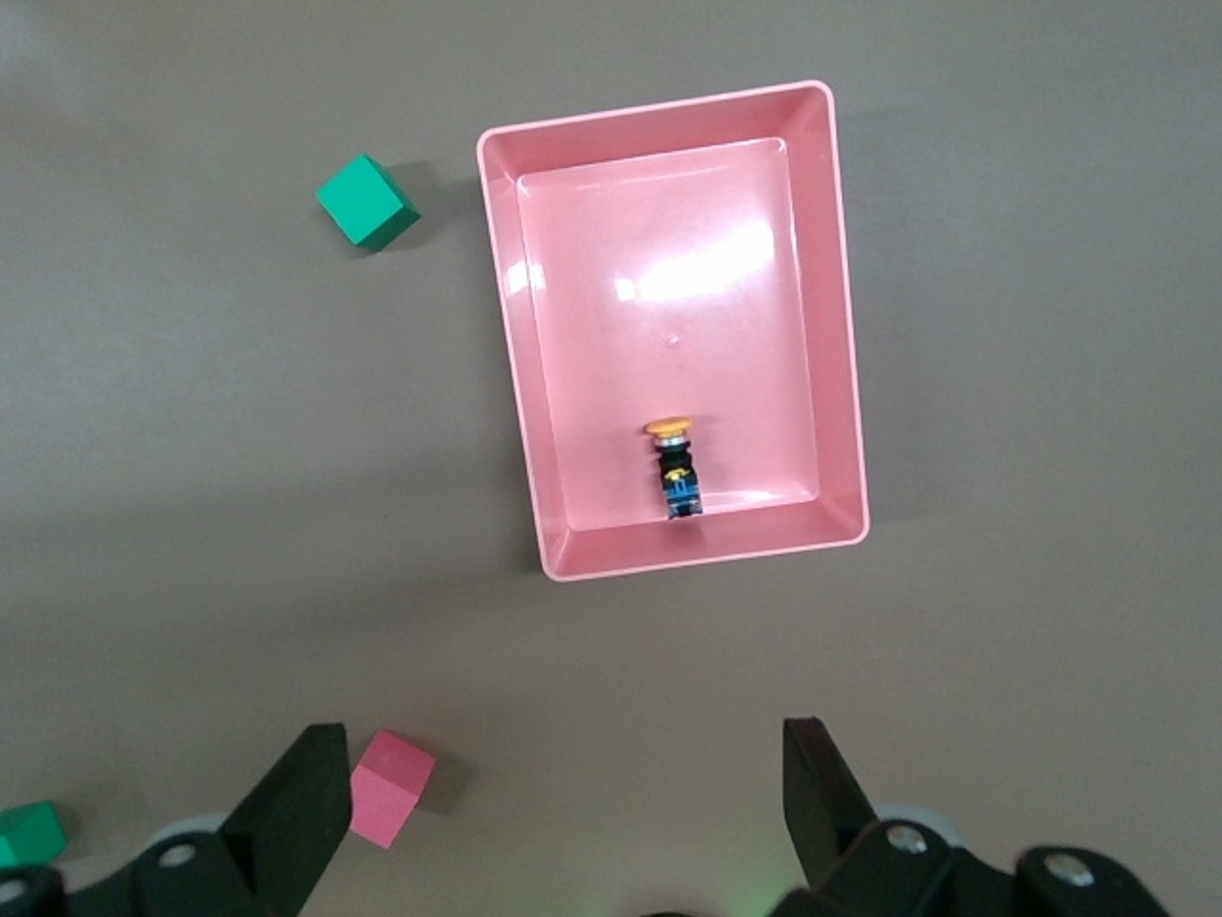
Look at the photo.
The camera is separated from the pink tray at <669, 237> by 59.4 centimeters.
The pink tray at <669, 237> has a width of 24.5 centimeters.
